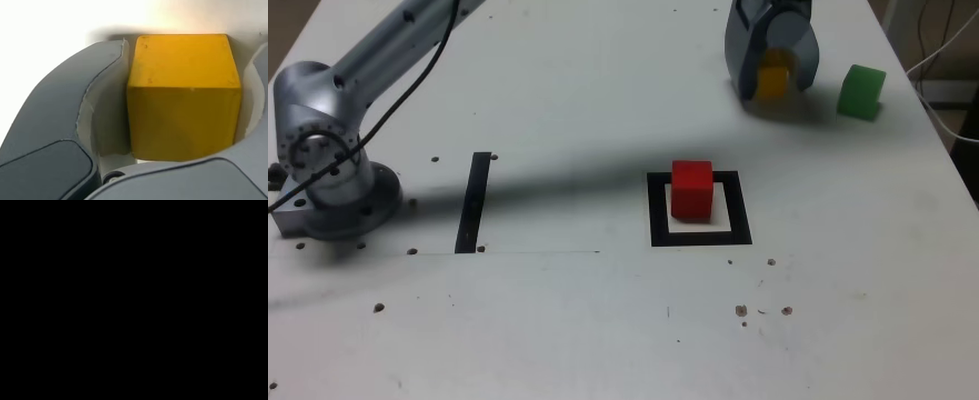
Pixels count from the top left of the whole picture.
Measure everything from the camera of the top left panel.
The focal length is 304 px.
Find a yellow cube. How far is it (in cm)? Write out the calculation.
Position in the image: (183, 96)
Opposite edges: (127, 97), (241, 97)
Span in pixels = 241 - 127 = 114 px
Physical span: about 4.0 cm
Distance from the camera = focal length * physical span / span in pixels = 304 * 4.0 / 114 = 10.7 cm
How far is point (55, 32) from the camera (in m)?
0.146
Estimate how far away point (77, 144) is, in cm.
7.4
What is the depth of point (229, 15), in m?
0.129
